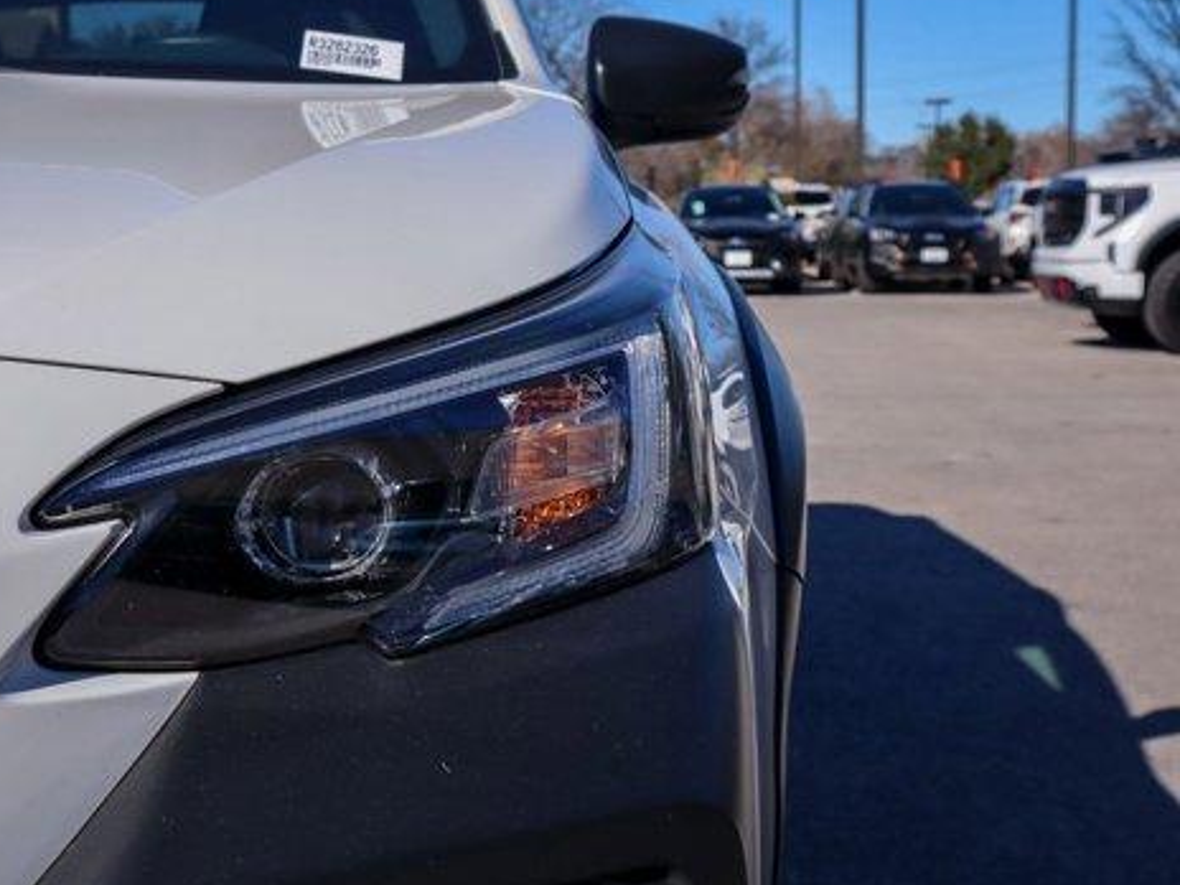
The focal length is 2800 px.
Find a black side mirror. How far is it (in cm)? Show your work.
Location: (665, 82)
Edges: (588, 72), (748, 92)
Size in the image = sqrt((748 - 588)^2 + (92 - 72)^2) = 161 px
Actual size ≈ 23.0 cm
Depth = focal length * actual size / size in the image = 2800 * 23.0 / 161 = 400.0 cm
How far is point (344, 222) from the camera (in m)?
3.637
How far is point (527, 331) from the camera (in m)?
3.626
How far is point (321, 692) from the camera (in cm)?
358.4
